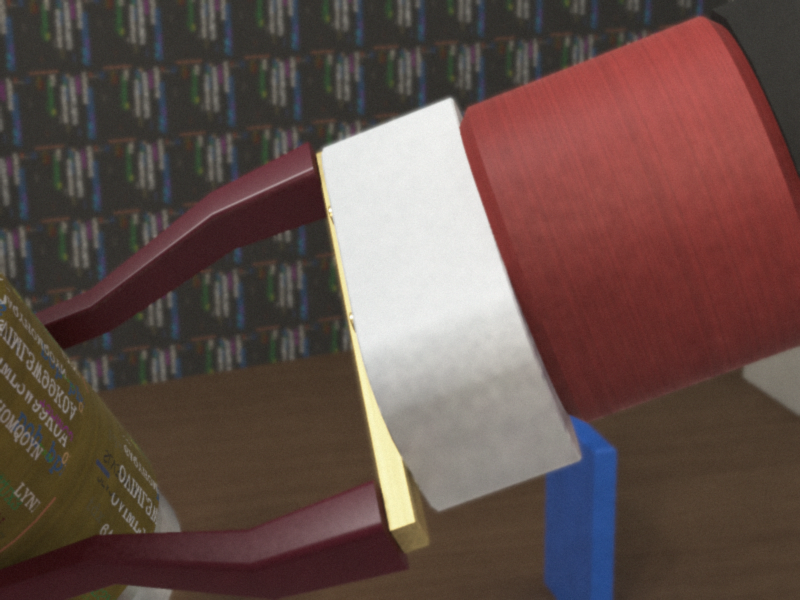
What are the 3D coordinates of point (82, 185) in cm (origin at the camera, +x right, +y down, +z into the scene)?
(-71.4, -25.8, 339.5)

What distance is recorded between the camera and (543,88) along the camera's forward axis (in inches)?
12.12

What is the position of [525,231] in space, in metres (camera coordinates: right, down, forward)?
(0.024, -0.013, 0.290)

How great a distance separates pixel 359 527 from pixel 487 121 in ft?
0.280

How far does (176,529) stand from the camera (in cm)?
36.9

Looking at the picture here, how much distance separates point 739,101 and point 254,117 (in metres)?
3.296

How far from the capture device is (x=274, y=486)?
299.4 centimetres

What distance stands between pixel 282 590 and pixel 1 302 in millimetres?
83

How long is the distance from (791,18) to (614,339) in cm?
7.1

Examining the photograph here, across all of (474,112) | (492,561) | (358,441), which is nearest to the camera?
(474,112)

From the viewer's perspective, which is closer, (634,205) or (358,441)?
(634,205)

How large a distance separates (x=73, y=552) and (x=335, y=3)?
3329 millimetres

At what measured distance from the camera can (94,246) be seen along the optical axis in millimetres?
3443

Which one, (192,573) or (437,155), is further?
(437,155)

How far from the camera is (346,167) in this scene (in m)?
0.329

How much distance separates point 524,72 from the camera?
3.822m

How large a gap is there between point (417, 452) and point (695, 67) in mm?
92

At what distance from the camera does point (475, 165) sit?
0.983ft

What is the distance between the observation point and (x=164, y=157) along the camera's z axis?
3.463 m

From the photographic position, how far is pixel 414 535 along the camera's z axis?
0.287 metres

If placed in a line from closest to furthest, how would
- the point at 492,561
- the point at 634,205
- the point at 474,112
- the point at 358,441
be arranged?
the point at 634,205
the point at 474,112
the point at 492,561
the point at 358,441

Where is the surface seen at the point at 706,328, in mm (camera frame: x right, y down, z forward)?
(60, 6, 295)

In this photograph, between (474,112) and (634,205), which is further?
(474,112)
